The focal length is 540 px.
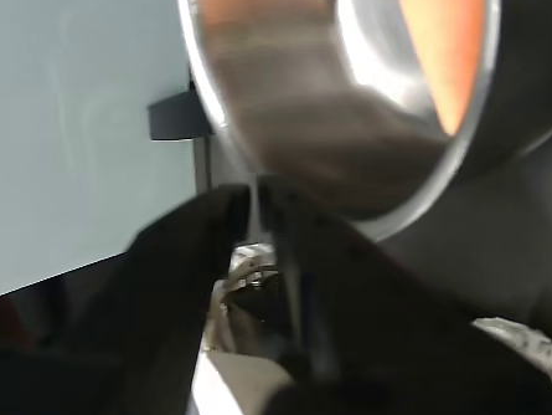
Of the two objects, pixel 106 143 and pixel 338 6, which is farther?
pixel 106 143

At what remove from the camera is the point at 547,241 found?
0.23 meters

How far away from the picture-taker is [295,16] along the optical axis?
0.986ft

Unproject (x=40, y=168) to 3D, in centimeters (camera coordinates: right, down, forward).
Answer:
(-24.3, -4.3, 50.9)

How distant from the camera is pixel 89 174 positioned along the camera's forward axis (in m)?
0.54

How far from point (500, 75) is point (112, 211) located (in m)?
0.51

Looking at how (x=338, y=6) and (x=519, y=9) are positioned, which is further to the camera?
(x=338, y=6)

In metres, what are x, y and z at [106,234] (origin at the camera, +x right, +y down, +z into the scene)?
(-0.194, 0.029, 0.588)

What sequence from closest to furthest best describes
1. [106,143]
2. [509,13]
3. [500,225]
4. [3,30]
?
1. [509,13]
2. [500,225]
3. [3,30]
4. [106,143]

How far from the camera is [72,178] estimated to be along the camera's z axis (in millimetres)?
534

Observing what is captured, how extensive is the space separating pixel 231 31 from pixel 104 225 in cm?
35.4

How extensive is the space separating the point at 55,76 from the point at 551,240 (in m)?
0.45

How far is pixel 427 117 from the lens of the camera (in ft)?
0.89

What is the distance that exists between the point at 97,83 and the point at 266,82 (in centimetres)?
27.2

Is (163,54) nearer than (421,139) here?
No

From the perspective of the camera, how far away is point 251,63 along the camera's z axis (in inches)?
11.68

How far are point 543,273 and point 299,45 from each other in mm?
186

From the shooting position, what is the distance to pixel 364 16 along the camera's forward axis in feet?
0.96

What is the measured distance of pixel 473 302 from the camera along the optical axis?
0.29 metres

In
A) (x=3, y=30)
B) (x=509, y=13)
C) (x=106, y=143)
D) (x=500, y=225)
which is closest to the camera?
(x=509, y=13)

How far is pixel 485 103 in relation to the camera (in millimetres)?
128

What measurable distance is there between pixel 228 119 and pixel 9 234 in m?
0.36

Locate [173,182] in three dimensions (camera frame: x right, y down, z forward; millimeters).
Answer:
(-116, -29, 601)
